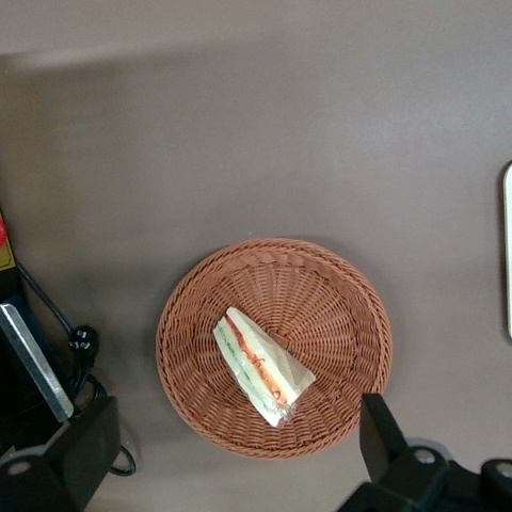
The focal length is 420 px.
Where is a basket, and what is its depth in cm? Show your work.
Pixel: (322, 309)
Edges: (206, 438), (340, 256)
Span in pixels = sqrt((340 - 206)^2 + (438 - 256)^2) = 226 px
True span ≈ 29.0 cm
Distance = focal length * true span / span in pixels = 420 * 29.0 / 226 = 53.9 cm
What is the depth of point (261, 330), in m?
0.526
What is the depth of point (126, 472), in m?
0.594
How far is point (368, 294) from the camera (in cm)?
49.8
